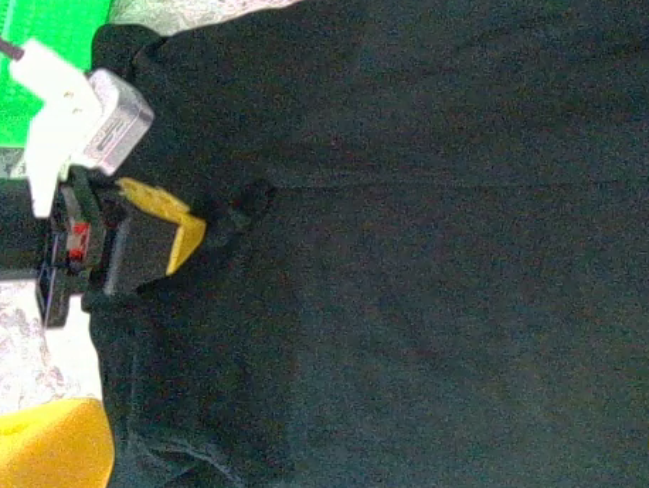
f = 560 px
[request] What's the depth to the spot at (x=393, y=352)?
(A) 11.1 centimeters
(B) 53.9 centimeters
(C) 31.9 centimeters
(D) 18.8 centimeters
[reply] C
[request] From this vantage point, how far off is the spot at (x=574, y=290)?
(A) 106.3 centimeters
(B) 52.1 centimeters
(C) 25.5 centimeters
[reply] C
[request] Give me the range from the camera to the spot at (x=114, y=370).
(A) 92.0 centimeters
(B) 171.3 centimeters
(C) 49.4 centimeters
[reply] C
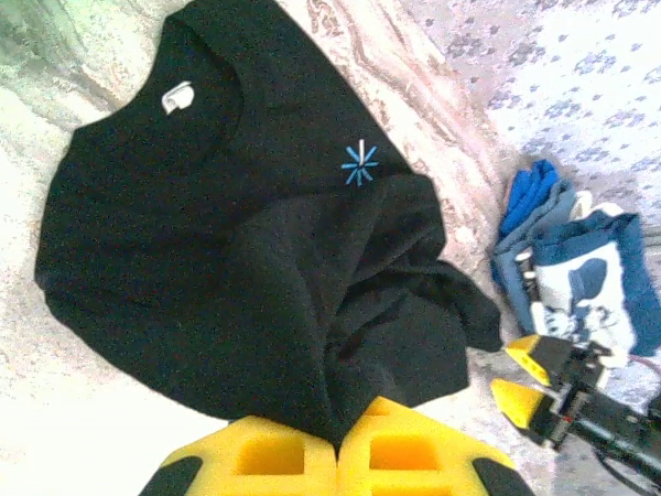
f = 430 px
[request] What's the depth to the spot at (x=410, y=464)?
(A) 27.8 centimeters
(B) 7.1 centimeters
(C) 14.1 centimeters
[reply] B
[request] From this vantage point, how far off is the spot at (x=481, y=212)?
(A) 303.2 centimeters
(B) 140.3 centimeters
(C) 655.0 centimeters
(D) 65.0 centimeters
[reply] D
[request] Give me the range from the camera to the spot at (x=637, y=416).
(A) 44.6 centimeters
(B) 23.0 centimeters
(C) 11.9 centimeters
(D) 86.5 centimeters
[reply] A
